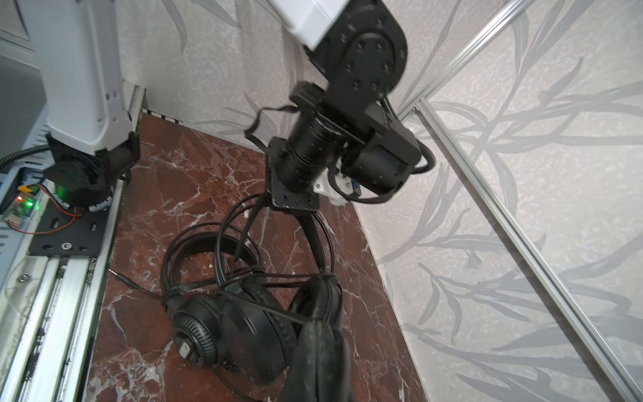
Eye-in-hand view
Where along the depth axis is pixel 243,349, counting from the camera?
23.9 cm
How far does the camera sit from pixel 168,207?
45.3 cm
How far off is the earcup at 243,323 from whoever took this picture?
23.7 cm
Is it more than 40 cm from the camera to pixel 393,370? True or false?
true
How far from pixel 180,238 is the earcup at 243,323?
27.6 cm
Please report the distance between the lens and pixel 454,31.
65.0 cm
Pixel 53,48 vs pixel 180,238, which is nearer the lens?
pixel 53,48
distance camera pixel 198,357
30.7 cm
